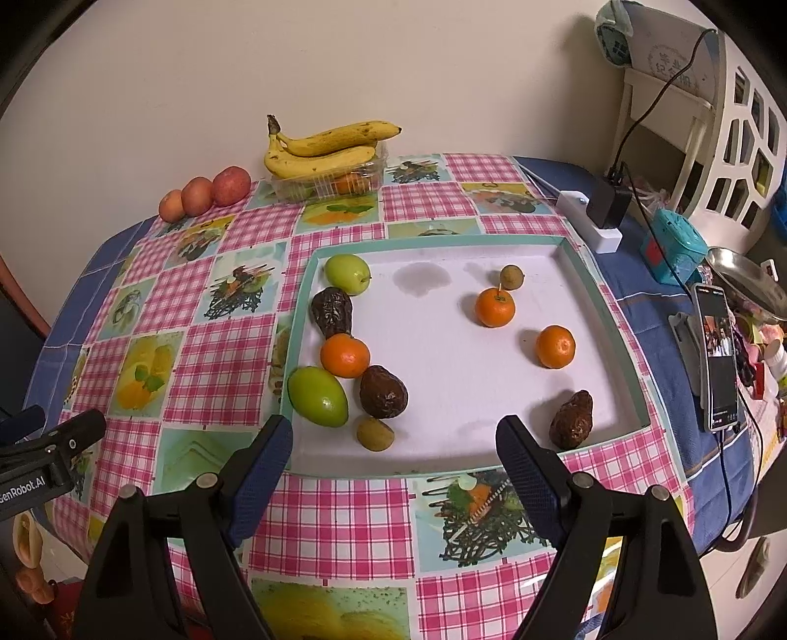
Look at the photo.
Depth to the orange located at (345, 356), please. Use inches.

9.0 in

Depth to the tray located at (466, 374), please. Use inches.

9.6 in

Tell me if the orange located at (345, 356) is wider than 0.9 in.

yes

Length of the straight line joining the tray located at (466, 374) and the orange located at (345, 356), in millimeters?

99 mm

